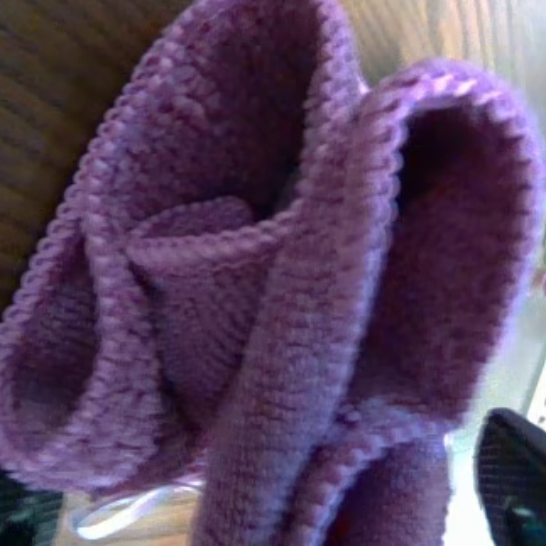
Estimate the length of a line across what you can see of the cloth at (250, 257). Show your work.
Physical size ≈ 6.3 cm
Edges: (67, 192), (495, 344)
Size in pixels = √((495 - 67)² + (344 - 192)²) = 454 px
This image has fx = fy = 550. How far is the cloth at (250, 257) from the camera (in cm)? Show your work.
Distance = focal length · physical size / size in pixels = 550 · 6.3 / 454 = 7.6 cm
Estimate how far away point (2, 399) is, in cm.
7.7
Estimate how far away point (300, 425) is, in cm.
6.1
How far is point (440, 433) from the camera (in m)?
0.070
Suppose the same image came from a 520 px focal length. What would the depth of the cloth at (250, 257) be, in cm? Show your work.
Distance = focal length · physical size / size in pixels = 520 · 6.3 / 454 = 7.2 cm
